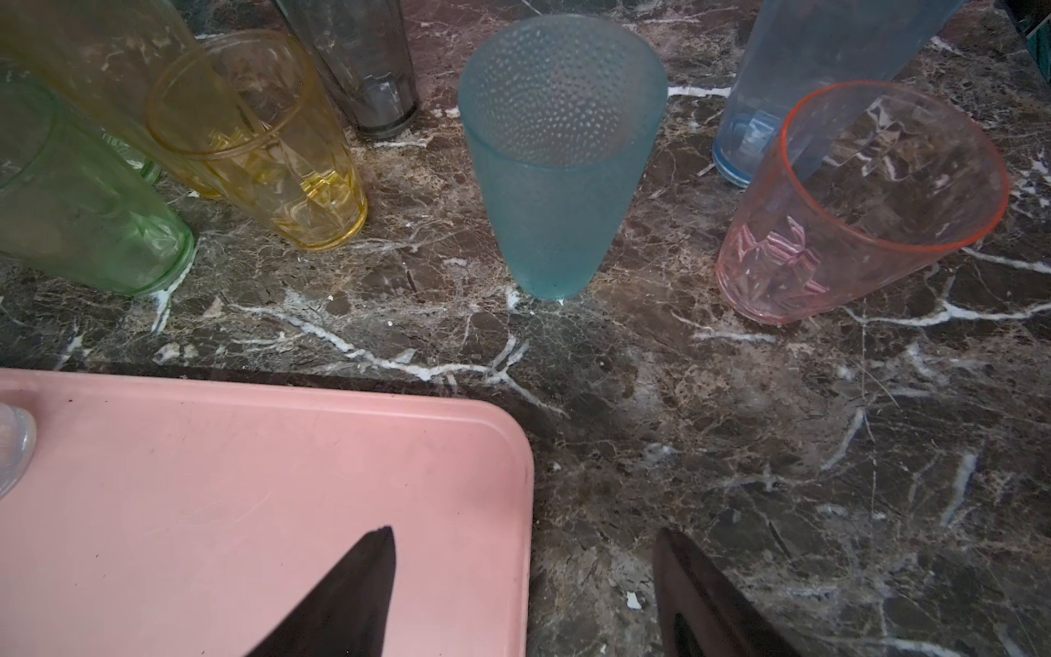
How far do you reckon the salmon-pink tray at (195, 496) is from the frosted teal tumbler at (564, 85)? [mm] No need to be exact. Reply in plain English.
276mm
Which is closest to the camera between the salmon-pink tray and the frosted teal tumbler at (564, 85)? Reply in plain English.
The frosted teal tumbler.
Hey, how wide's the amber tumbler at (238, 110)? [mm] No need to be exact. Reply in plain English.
Probably around 75mm.
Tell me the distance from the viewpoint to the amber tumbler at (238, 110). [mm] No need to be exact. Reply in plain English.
221mm.
